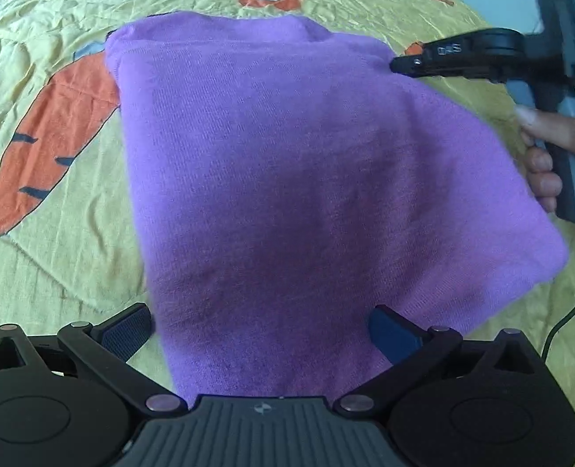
[INFO] the point at column 123, row 22 observed depth: 10.8 inches
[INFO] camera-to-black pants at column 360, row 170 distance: can't see any black pants
[INFO] yellow bedspread (x, y): column 0, row 270
